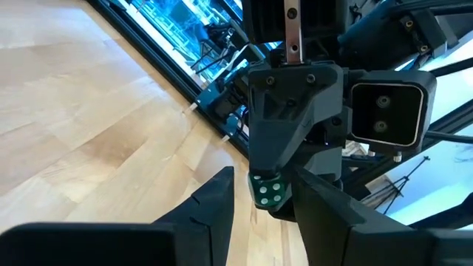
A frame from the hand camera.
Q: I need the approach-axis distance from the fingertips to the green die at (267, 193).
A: 1.0 centimetres
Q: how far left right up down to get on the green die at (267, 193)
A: Right 0.5 centimetres, down 1.5 centimetres
